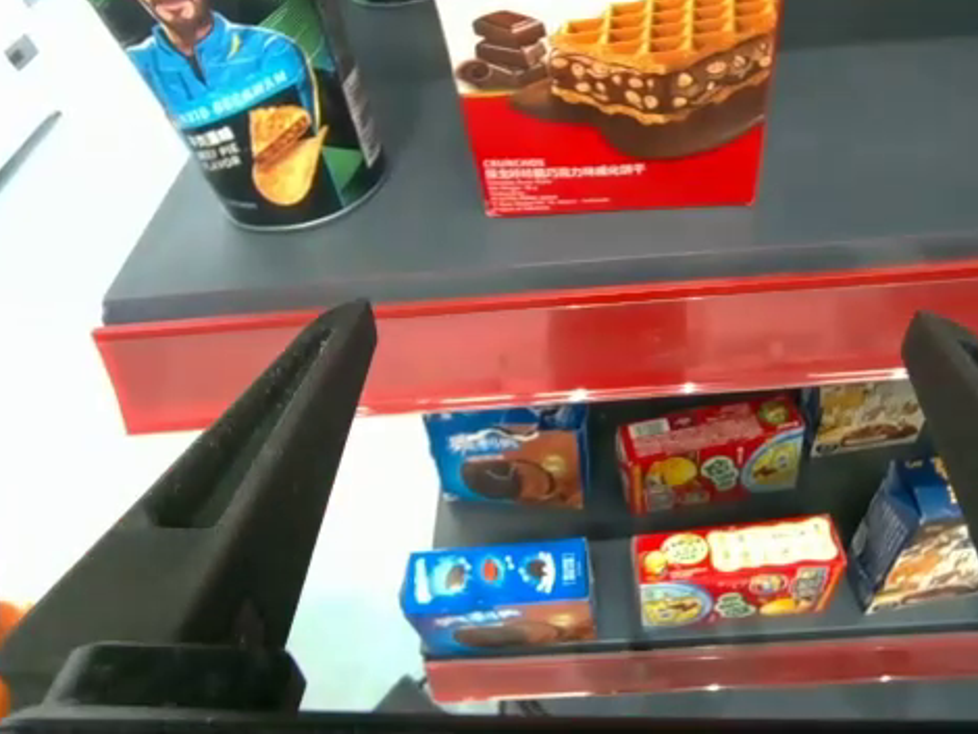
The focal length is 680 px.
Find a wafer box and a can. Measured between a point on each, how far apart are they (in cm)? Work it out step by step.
Wafer box: pixel (610, 75), depth ≈ 19.5 cm
Can: pixel (240, 57), depth ≈ 19.0 cm
Difference in the image plane ≈ 10.5 cm
Depth difference = 19.5 − 19.0 = 0.5 cm
Straight-line distance = √(difference in the image plane² + depth difference²) = √(10.5² + 0.5²) = 10.5 cm
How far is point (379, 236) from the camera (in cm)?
22.8
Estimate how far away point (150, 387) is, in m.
0.219
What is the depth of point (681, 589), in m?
0.455
